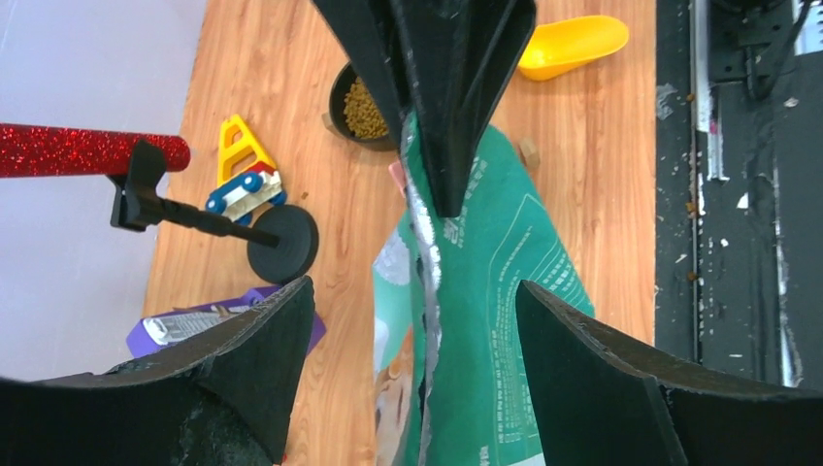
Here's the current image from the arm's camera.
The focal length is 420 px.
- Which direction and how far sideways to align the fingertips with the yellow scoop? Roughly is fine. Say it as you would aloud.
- right: one hundred sixty-seven millimetres
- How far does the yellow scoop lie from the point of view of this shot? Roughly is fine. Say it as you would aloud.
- four hundred forty-three millimetres
